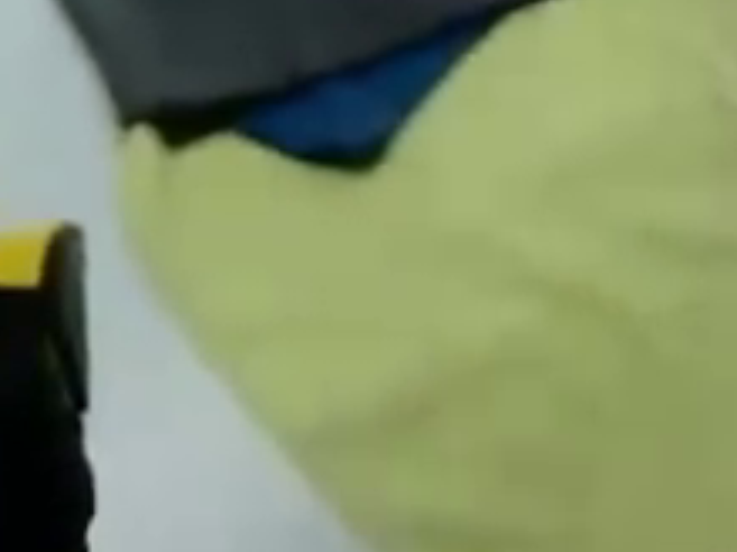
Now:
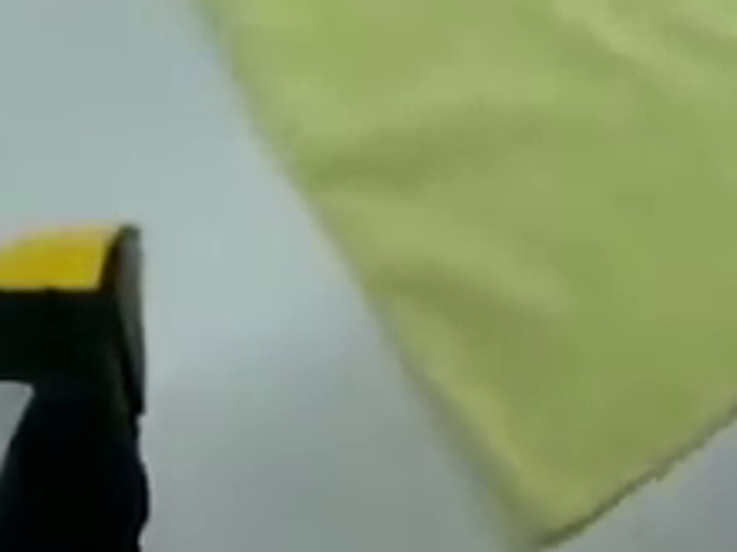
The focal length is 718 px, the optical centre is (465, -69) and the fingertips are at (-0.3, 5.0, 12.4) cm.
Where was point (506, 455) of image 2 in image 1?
out of view
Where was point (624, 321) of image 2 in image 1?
[625, 525]
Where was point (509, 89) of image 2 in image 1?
[470, 336]
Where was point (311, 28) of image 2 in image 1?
[267, 303]
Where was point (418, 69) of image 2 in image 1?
[377, 326]
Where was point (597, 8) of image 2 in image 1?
[541, 230]
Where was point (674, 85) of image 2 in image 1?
[630, 295]
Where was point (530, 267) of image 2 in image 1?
[522, 501]
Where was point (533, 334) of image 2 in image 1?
out of view
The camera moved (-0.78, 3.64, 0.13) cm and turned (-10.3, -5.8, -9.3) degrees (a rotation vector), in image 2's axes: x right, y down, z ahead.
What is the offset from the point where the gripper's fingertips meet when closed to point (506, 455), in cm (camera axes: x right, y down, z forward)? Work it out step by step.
In image 1: out of view, so can't triangulate
Estimated depth ~ 12.6 cm
Right of the camera ~ 0.9 cm
Down from the camera ~ 11.5 cm
Offset = (right, down, depth) - fingertips = (0.9, 11.5, 12.6) - (-0.3, 5.0, 12.4) = (1.2, 6.5, 0.2) cm
Between the fingers? no
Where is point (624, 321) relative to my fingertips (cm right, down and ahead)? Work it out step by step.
In image 1: (625, 525)
Lens distortion: too large to triangulate
Estimated depth ~ 15.2 cm
Right of the camera ~ 3.8 cm
Down from the camera ~ 9.4 cm
Offset = (right, down, depth) - fingertips = (3.8, 9.4, 15.2) - (-0.3, 5.0, 12.4) = (4.1, 4.4, 2.8) cm
Between the fingers? no
